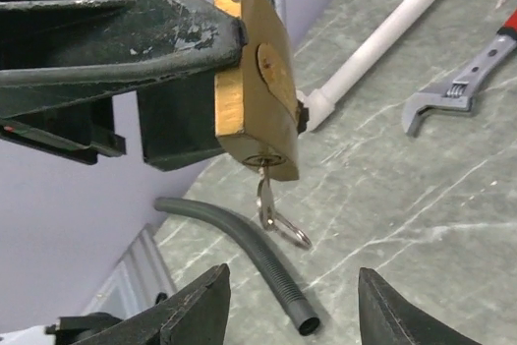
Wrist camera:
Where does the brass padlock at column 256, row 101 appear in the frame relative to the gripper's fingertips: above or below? above
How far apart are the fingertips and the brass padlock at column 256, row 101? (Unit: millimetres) 60 millimetres
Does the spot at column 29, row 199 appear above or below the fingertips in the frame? above
